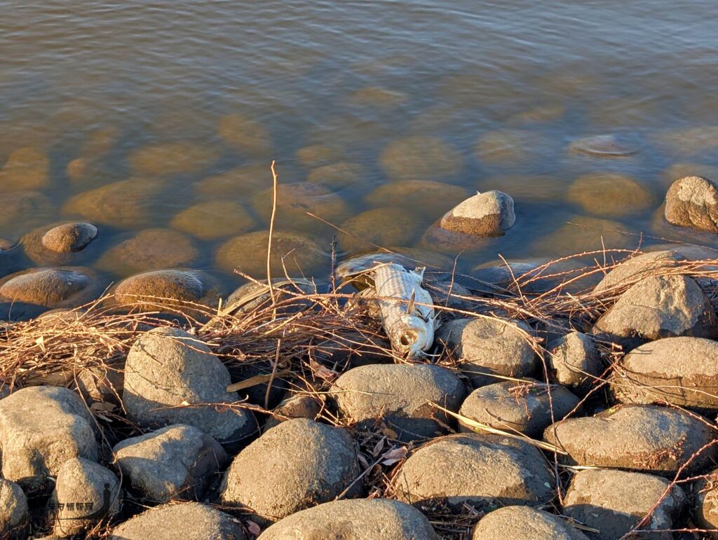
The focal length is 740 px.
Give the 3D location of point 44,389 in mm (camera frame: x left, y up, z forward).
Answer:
(1832, -695, 4328)

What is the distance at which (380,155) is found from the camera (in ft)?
32.5

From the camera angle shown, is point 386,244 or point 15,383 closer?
point 15,383

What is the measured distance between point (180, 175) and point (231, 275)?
234 centimetres

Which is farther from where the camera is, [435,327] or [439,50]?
[439,50]

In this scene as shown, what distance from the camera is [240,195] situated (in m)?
8.99

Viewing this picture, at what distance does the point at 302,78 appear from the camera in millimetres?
11688

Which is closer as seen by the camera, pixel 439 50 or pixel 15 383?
pixel 15 383

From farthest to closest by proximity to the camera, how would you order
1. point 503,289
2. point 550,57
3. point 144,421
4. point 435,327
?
1. point 550,57
2. point 503,289
3. point 435,327
4. point 144,421

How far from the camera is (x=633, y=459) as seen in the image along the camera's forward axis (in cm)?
404

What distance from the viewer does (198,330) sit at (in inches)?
219

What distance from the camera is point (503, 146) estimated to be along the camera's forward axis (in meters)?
10.2

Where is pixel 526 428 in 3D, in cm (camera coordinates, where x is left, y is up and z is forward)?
(-99, -93, 438)

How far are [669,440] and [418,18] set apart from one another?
11.2 m

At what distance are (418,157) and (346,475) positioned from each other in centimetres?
647

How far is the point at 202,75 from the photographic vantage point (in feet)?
38.3

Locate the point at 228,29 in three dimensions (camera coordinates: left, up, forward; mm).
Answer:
(2282, 4232, 13031)

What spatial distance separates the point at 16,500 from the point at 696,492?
3475 millimetres

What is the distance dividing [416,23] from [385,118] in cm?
371

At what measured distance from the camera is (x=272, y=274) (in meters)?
7.50

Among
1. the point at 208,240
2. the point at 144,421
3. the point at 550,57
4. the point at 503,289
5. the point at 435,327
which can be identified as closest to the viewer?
the point at 144,421

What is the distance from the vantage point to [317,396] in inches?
182

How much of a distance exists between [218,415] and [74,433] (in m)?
0.85
